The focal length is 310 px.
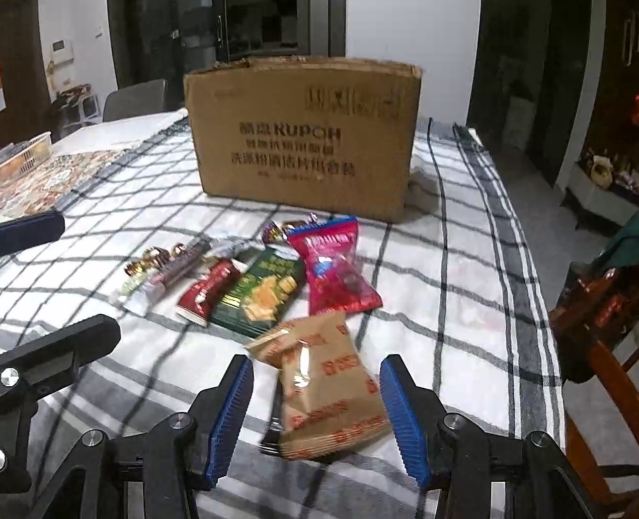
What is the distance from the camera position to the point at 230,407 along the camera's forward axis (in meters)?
0.09

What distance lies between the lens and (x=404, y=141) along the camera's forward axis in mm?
248

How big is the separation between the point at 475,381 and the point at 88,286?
0.35 metres

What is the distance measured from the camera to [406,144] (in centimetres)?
25.1

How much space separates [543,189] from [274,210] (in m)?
2.67

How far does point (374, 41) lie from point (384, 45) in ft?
0.15

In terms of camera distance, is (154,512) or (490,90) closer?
(154,512)

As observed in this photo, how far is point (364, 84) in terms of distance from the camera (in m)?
0.23

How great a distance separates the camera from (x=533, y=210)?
1.79 m

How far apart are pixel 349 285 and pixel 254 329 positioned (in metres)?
0.07

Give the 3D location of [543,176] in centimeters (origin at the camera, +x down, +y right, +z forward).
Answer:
(-82.2, 211.8, 231.4)

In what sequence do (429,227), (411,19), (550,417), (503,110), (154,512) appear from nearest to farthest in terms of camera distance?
1. (154,512)
2. (550,417)
3. (429,227)
4. (411,19)
5. (503,110)

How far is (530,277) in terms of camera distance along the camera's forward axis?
0.25 metres

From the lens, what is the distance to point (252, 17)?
116.18 inches

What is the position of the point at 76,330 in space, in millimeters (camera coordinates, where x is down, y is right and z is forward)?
(23, -85, 82)

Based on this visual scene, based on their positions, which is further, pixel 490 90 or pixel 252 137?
pixel 490 90

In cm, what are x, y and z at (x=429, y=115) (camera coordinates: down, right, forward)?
(-69.1, 52.2, 129.7)

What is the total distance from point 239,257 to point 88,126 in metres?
1.22

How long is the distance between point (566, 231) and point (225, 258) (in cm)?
226.4

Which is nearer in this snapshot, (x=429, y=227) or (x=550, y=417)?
(x=550, y=417)

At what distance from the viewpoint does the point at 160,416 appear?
0.16 metres

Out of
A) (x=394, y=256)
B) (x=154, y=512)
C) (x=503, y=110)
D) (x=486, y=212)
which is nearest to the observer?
(x=154, y=512)

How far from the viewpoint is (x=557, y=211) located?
1827mm
